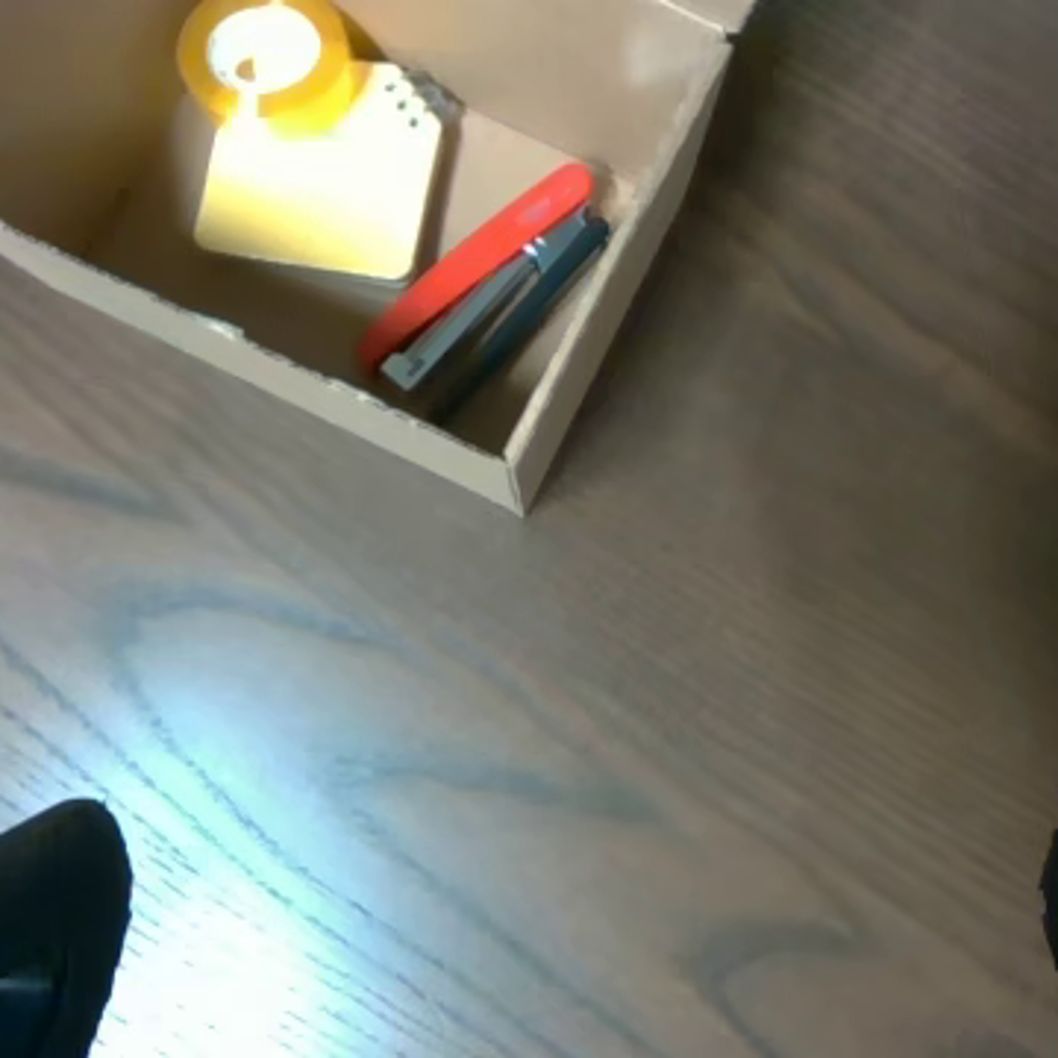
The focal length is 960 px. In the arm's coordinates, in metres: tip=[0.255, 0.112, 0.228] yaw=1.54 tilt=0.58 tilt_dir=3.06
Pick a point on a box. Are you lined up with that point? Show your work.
Box: at (33, 127)
Spot straight below the gripper: (557, 731)
Gap right in the image ≈ -0.163 m
Gap up in the image ≈ 0.186 m
Image right, in the arm's axes = (cos(yaw), sin(yaw)) = (cos(1.54), sin(1.54)) = (0.031, 1.000)
Image up, in the arm's axes = (-sin(yaw), cos(yaw)) = (-1.000, 0.031)
Move = gap right × image right + gap up × image up = -0.163 × (0.031, 1.000) + 0.186 × (-1.000, 0.031) = (-0.191, -0.157) m
Goal = tip + move = (0.255, 0.112) + (-0.191, -0.157) = (0.064, -0.045) m
Length of the move = √((-0.191)² + (-0.157)²) = 0.247 m
Lined up (within 0.02 m)? 0.247 ≥ 0.02, so no
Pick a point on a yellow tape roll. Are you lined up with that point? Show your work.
Yellow tape roll: at (268, 69)
Spot straight below the gripper: (557, 731)
Gap right in the image ≈ -0.102 m
Gap up in the image ≈ 0.229 m
Image right, in the arm's axes = (cos(yaw), sin(yaw)) = (cos(1.54), sin(1.54)) = (0.031, 1.000)
Image up, in the arm's axes = (-sin(yaw), cos(yaw)) = (-1.000, 0.031)
Move = gap right × image right + gap up × image up = -0.102 × (0.031, 1.000) + 0.229 × (-1.000, 0.031) = (-0.232, -0.095) m
Goal = tip + move = (0.255, 0.112) + (-0.232, -0.095) = (0.023, 0.017) m
Length of the move = √((-0.232)² + (-0.095)²) = 0.251 m
Lined up (within 0.02 m)? 0.251 ≥ 0.02, so no
